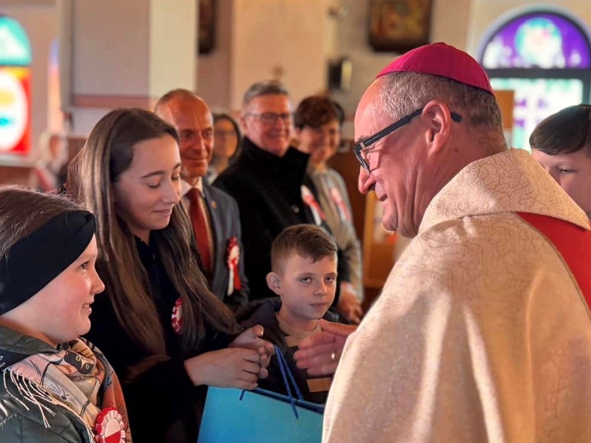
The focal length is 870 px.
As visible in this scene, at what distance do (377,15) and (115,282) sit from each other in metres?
8.65

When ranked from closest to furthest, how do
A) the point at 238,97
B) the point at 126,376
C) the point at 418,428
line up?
the point at 418,428 → the point at 126,376 → the point at 238,97

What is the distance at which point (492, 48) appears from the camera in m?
10.5

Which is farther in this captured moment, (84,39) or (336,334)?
(84,39)

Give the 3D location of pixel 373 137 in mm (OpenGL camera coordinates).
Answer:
(142, 154, -1608)

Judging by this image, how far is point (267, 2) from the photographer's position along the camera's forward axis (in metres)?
9.45

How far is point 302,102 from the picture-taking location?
487cm

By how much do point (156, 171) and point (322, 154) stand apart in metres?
2.68

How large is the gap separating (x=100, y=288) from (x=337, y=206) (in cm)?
291

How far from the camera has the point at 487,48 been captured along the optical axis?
34.3ft

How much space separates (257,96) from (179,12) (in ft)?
9.40

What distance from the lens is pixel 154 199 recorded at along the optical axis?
2160 mm

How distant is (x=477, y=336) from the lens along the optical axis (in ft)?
4.42

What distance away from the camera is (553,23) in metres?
10.3

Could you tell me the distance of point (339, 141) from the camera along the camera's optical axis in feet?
16.6

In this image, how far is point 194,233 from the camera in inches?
114

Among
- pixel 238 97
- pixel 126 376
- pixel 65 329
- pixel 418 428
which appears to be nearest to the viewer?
pixel 418 428

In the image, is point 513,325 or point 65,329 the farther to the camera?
point 65,329

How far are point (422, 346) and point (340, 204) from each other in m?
3.35

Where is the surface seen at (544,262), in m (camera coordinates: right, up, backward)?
(0.41, -0.07, -1.46)

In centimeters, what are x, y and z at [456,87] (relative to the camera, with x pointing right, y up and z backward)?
(29, 24, -158)

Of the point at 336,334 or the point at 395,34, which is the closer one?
the point at 336,334

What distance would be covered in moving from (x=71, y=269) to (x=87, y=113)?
4907mm
